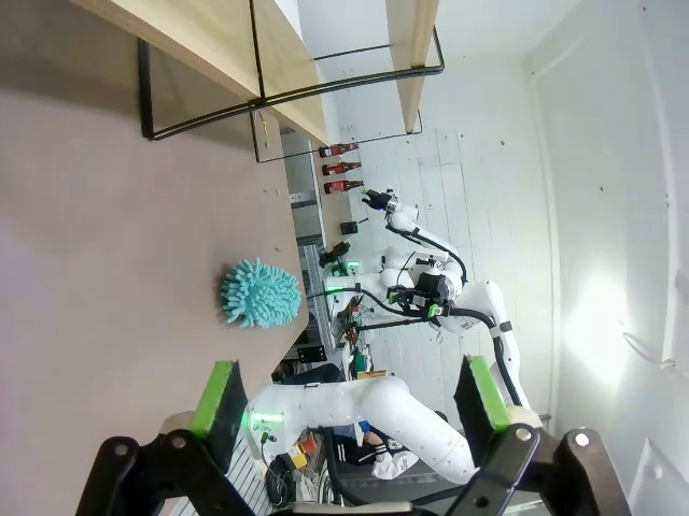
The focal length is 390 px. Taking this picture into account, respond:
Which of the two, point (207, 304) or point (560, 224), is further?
point (560, 224)

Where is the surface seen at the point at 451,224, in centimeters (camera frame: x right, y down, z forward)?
(85.6, -31.7, 303.2)

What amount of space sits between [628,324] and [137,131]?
276.4cm

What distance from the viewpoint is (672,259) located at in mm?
1615

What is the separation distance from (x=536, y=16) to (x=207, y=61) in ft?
9.251

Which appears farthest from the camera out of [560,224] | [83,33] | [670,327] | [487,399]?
[560,224]

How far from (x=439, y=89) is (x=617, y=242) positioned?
1.757 meters

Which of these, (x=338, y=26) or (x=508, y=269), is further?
(x=508, y=269)

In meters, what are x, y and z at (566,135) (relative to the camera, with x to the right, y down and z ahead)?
(1.653, -0.951, 2.473)

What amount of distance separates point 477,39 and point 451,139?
0.831 m

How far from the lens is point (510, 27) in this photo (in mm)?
2266

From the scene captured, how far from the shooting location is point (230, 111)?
1.322 ft

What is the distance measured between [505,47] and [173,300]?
3.104m

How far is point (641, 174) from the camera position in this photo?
178.4cm

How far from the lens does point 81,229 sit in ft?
1.012

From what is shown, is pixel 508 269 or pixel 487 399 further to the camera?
pixel 508 269

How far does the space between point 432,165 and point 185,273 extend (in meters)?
2.737

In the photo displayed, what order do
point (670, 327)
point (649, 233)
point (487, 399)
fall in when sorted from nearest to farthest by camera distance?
1. point (487, 399)
2. point (670, 327)
3. point (649, 233)

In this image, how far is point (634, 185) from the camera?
73.35 inches

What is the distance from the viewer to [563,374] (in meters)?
3.024

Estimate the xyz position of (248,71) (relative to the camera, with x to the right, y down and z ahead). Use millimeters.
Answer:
(-99, -198, 361)

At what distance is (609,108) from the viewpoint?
6.283 feet

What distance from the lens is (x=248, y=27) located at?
374 millimetres
